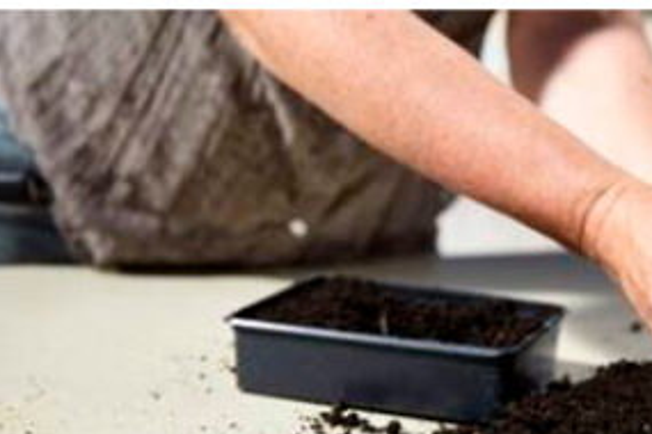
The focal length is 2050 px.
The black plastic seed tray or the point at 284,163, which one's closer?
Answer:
The black plastic seed tray
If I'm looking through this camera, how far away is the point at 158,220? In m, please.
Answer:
About 1.76 m
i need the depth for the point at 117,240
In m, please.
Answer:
About 1.76 m
